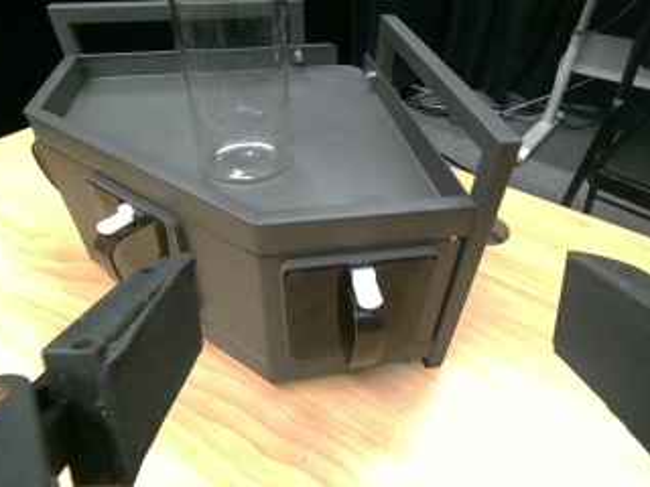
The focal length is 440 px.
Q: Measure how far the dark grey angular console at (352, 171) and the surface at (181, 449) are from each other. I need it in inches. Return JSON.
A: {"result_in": 7.9}
